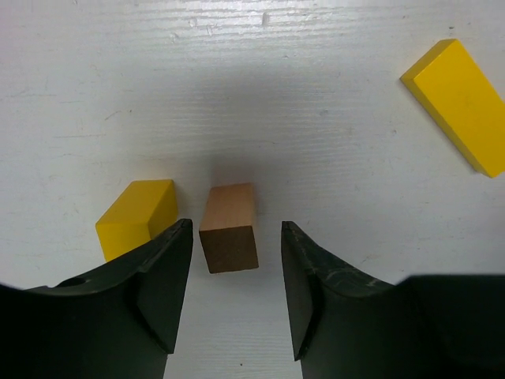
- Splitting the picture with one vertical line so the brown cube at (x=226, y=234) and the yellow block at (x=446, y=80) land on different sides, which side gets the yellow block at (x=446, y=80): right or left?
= right
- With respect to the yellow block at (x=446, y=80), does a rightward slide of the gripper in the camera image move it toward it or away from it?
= toward it
